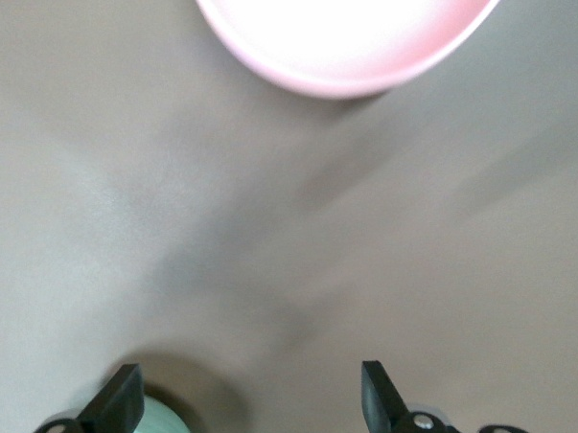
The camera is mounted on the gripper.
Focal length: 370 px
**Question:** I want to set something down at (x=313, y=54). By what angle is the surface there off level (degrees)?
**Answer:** 36

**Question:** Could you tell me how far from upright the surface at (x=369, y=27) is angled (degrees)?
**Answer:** 70

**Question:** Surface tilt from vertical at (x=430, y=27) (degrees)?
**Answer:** 28

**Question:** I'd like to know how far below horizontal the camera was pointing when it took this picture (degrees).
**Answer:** 69

